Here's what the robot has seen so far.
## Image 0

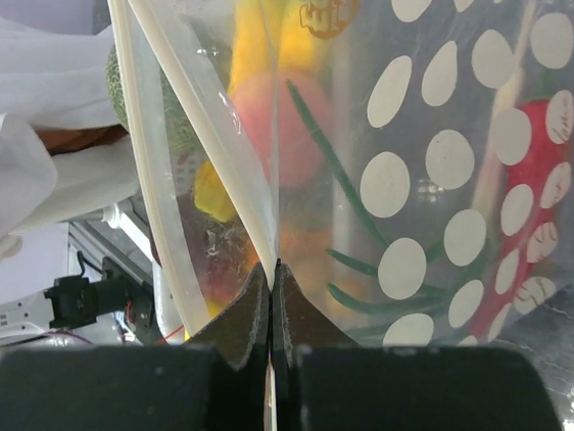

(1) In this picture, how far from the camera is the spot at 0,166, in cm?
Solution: 40.3
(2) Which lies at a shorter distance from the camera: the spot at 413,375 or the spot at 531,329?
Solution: spot at 413,375
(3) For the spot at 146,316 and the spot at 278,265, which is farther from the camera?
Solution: spot at 146,316
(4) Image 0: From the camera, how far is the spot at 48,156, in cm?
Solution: 43.7
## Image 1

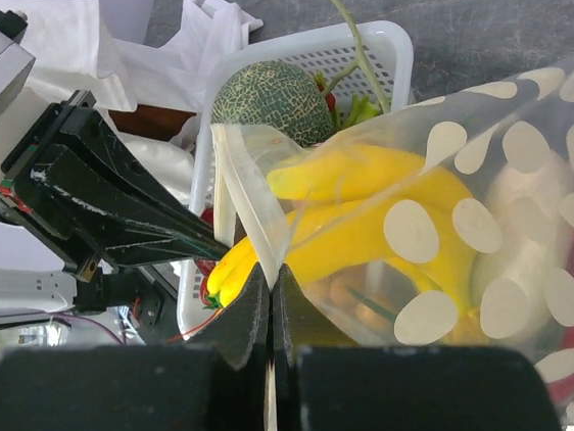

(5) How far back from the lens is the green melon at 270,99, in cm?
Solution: 33.9
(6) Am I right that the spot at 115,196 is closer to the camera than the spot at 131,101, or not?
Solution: yes
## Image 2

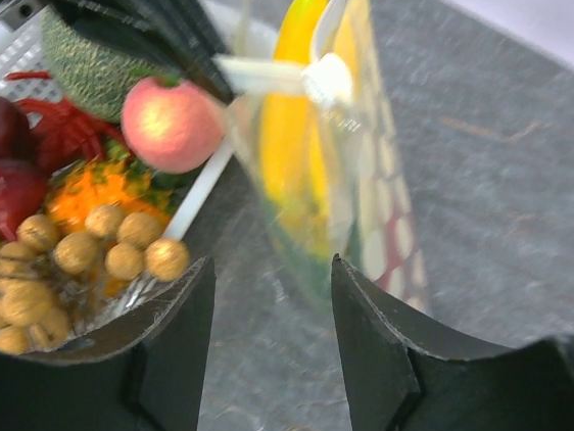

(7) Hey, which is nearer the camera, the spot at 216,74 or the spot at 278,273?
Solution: spot at 216,74
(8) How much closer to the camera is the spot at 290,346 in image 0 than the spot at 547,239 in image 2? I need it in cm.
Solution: 32.5
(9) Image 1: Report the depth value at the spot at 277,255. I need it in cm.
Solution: 13.2
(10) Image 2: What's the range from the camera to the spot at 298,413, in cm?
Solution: 33.7
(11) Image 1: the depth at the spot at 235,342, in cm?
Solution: 7.8
